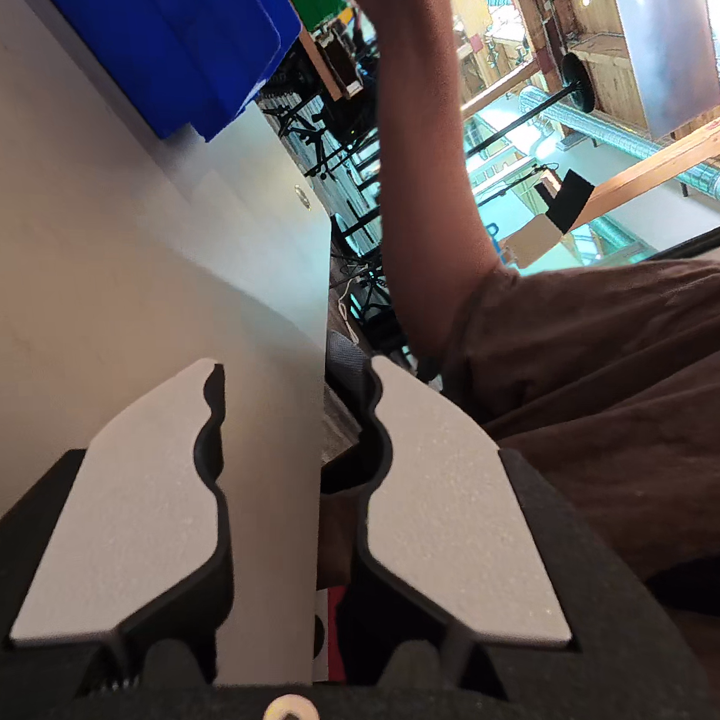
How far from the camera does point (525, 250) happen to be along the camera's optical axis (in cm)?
258.3

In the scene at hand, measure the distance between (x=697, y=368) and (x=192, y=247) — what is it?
0.34 metres

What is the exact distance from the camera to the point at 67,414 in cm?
15.3

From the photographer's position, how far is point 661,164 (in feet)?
13.23

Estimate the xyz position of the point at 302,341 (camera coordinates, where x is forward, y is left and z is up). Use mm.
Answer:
(386, 50, 14)

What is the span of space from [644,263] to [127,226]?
1.289ft

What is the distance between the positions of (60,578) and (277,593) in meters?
0.17

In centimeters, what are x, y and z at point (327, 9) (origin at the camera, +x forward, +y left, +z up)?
(146.8, 11.2, 101.5)

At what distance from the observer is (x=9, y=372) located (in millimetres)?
141

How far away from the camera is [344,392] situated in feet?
1.42

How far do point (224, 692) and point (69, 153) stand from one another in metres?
0.26

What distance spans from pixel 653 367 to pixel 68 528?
0.39 m

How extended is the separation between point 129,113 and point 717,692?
45.4 centimetres

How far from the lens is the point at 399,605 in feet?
0.22

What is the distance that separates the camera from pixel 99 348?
182 millimetres

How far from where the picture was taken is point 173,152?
0.33 metres

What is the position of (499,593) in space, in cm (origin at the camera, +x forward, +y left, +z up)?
(6.7, -1.9, -3.3)

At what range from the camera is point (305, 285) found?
1.502ft
